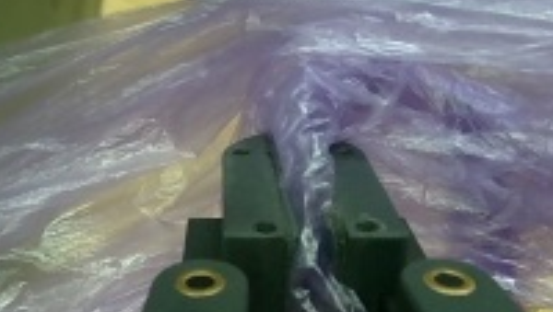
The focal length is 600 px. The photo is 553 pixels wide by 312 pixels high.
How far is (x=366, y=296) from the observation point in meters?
0.08

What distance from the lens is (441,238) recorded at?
142mm

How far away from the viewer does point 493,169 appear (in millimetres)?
143

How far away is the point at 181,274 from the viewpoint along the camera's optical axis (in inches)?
2.92

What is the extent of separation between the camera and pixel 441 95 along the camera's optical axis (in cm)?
15.1

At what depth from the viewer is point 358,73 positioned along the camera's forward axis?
0.15 m

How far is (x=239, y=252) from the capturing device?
0.08 m

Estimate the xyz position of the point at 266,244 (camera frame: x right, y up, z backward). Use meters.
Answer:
(-0.001, -0.012, -0.081)

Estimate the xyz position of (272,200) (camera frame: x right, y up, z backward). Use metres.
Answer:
(-0.001, -0.006, -0.090)

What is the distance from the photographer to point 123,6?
0.47 meters

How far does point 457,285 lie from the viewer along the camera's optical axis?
0.250 feet
